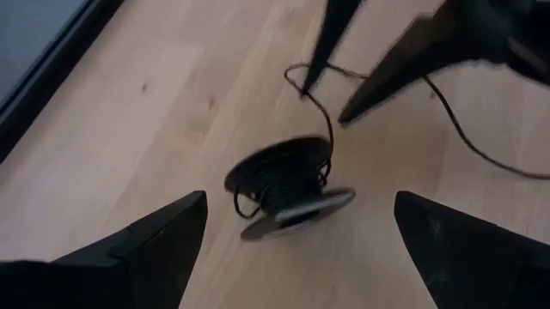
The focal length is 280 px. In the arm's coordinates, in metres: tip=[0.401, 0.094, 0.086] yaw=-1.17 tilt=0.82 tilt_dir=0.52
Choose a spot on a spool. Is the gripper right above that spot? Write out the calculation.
Spool: pixel (288, 182)
Spot straight below the gripper: (308, 243)
Gap right in the image ≈ -0.009 m
Gap up in the image ≈ 0.025 m
Image right, in the arm's axes = (cos(yaw), sin(yaw)) = (cos(-1.17), sin(-1.17)) = (0.390, -0.921)
Image up, in the arm's axes = (-sin(yaw), cos(yaw)) = (0.921, 0.390)
Move = gap right × image right + gap up × image up = -0.009 × (0.390, -0.921) + 0.025 × (0.921, 0.390) = (0.020, 0.018) m
New position = tip + move = (0.401, 0.094) + (0.020, 0.018) = (0.421, 0.112) m
Length of the move = √(0.020² + 0.018²) = 0.027 m
Lined up (within 0.02 m)? 0.027 ≥ 0.02, so no
